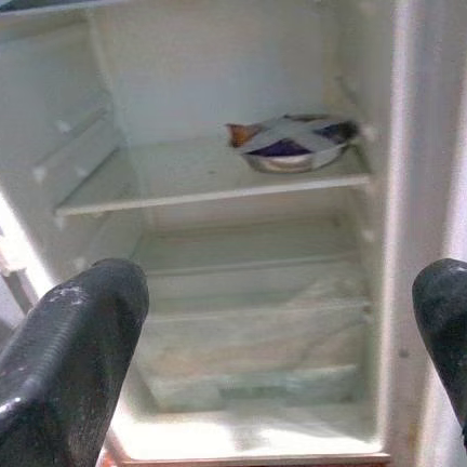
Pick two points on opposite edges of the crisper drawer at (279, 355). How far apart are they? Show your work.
True size ≈ 34.6 cm
Opposite edges: (136, 364), (363, 350)
Apparent size = √((363 − 136)² + (364 − 350)²) = 227 px
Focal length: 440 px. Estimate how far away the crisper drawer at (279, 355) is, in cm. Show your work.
Distance = focal length × true size / apparent size = 440 × 34.6 / 227 = 67.1 cm
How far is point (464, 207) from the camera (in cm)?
27.7
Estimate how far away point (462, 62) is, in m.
0.291
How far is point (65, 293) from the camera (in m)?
0.075
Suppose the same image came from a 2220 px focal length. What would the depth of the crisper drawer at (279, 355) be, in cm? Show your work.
Distance = focal length × true size / apparent size = 2220 × 34.6 / 227 = 338.4 cm
